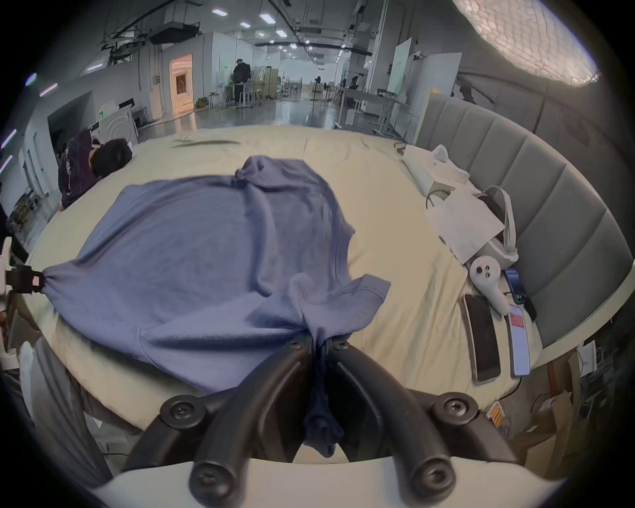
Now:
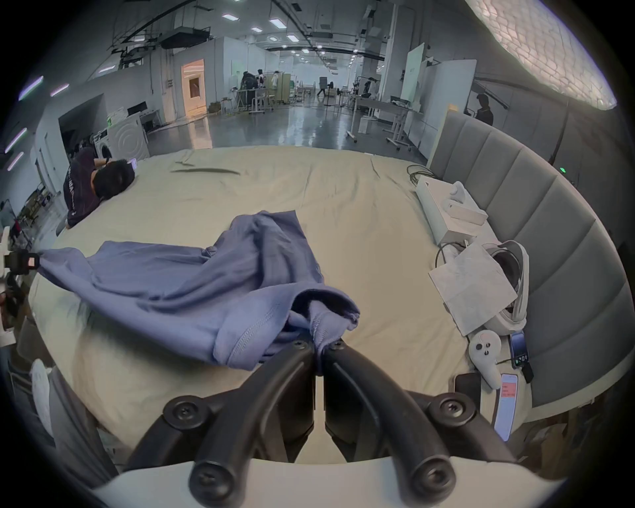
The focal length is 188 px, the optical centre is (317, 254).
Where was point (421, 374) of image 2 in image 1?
[431, 289]
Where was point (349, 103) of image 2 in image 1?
[336, 97]
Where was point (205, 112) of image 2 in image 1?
[192, 108]
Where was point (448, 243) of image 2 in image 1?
[435, 191]
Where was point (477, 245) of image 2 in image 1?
[461, 191]
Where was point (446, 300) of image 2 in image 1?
[440, 234]
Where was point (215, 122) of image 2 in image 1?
[202, 117]
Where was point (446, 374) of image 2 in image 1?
[455, 292]
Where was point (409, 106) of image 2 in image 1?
[396, 98]
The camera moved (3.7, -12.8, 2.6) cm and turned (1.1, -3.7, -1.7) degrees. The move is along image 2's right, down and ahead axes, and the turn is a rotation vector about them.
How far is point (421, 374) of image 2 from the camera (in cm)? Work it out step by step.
Same point in image 1: (431, 289)
Lens distortion: too large to triangulate
Estimated depth ~ 23.9 cm
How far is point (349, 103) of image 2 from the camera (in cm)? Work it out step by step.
Same point in image 1: (336, 97)
Lens distortion: too large to triangulate
Estimated depth ~ 473.4 cm
